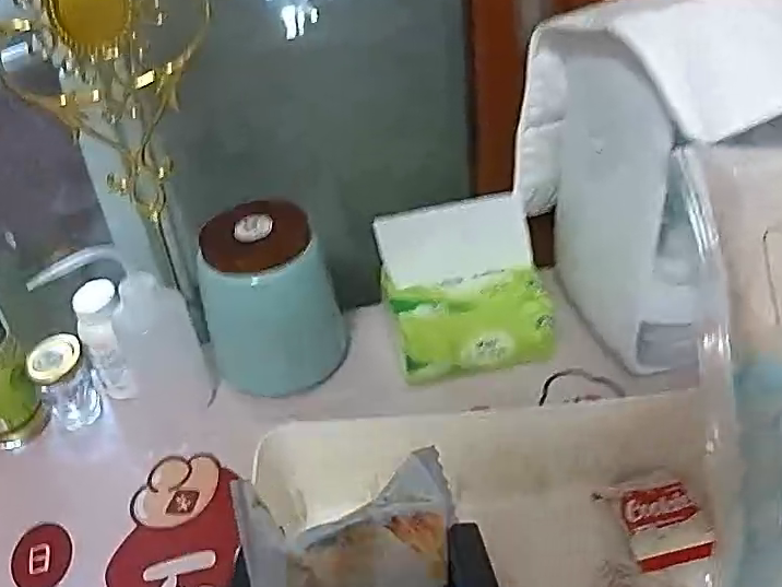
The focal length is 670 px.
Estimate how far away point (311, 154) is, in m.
0.540
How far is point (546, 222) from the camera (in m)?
0.571
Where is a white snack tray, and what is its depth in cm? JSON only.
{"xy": [531, 500], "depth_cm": 44.5}
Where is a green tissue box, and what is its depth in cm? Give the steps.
Location: (466, 296)
Edge pixels: (447, 202), (482, 371)
Size in pixels = sqrt((482 - 447)^2 + (371 - 202)^2) = 173 px
True size ≈ 13.7 cm
Distance from the camera = focal length * true size / size in pixels = 670 * 13.7 / 173 = 53.1 cm
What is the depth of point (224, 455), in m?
0.507
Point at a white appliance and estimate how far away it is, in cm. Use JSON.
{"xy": [641, 203], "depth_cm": 41.0}
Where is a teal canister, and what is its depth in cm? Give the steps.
Location: (270, 302)
Edge pixels: (245, 201), (293, 393)
Size in pixels = sqrt((293 - 245)^2 + (393 - 201)^2) = 198 px
True size ≈ 15.5 cm
Distance from the camera = focal length * true size / size in pixels = 670 * 15.5 / 198 = 52.4 cm
